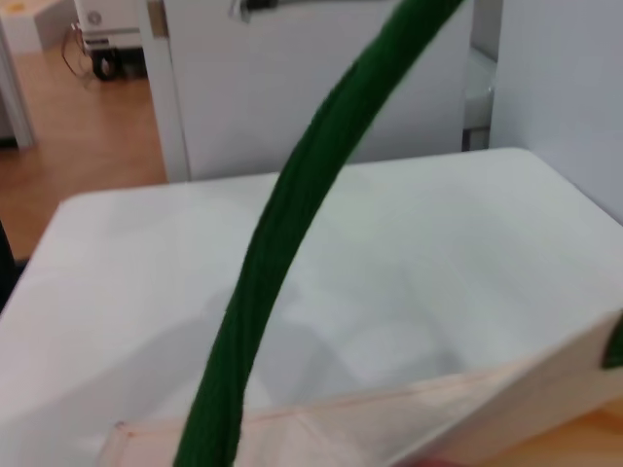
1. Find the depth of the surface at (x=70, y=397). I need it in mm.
413 mm.
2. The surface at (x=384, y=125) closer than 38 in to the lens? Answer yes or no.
Yes.
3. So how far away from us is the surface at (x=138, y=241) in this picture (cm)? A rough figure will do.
59 cm.
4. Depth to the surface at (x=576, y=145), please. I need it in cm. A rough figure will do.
63 cm.
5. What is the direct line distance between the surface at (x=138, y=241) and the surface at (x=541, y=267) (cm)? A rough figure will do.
38 cm.
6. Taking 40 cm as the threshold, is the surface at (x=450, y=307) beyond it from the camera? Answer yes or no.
Yes.
